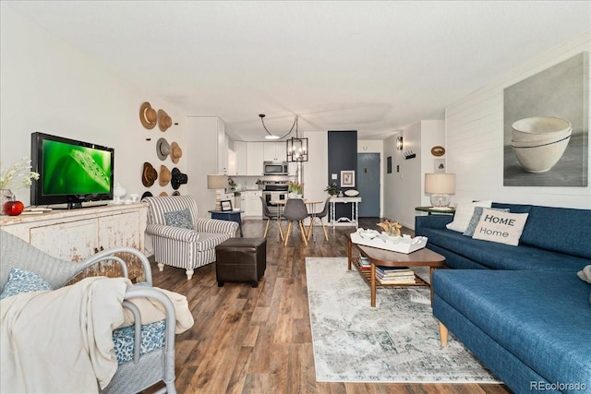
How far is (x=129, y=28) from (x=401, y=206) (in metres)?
6.79

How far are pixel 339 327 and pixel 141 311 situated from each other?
146cm

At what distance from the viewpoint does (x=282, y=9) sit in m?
2.38

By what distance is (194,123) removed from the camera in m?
6.05

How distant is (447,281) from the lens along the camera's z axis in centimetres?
186

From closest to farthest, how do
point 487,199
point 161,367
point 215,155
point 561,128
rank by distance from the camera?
point 161,367 < point 561,128 < point 487,199 < point 215,155

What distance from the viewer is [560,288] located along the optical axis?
65.3 inches

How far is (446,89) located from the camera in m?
4.41

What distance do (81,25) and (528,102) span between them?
4840 millimetres

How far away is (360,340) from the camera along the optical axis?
201cm

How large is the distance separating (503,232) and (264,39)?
3210 millimetres

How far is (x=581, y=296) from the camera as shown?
5.04 feet

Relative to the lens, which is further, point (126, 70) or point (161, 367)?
point (126, 70)

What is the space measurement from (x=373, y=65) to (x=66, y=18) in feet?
10.3

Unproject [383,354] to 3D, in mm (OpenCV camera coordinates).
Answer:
(564, 1009, 1837)

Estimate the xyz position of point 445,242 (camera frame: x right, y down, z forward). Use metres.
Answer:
(1.80, 0.54, 3.45)

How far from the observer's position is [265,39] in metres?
2.86

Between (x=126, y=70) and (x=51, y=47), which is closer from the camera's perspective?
(x=51, y=47)

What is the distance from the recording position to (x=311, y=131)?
296 inches

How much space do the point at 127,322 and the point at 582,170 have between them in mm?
3996

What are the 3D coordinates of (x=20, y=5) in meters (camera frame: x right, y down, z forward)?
(-2.23, -1.56, 2.34)

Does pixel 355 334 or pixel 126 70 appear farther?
pixel 126 70

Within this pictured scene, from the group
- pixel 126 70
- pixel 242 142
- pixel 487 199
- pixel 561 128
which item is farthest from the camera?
pixel 242 142
